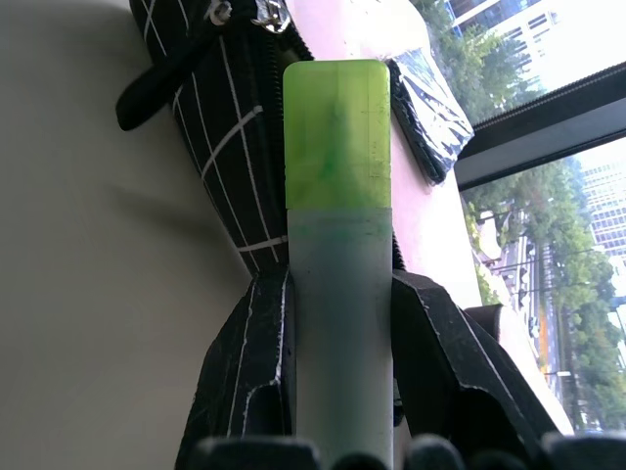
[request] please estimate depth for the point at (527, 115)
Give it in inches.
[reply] 31.7 in
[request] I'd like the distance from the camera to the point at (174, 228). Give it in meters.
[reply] 0.197 m
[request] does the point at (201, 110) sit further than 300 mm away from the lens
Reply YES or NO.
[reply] NO
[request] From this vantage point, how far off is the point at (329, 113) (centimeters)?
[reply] 9.1 cm
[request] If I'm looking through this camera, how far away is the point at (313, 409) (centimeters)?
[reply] 9.3 cm
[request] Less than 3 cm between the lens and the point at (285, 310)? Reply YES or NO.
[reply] NO
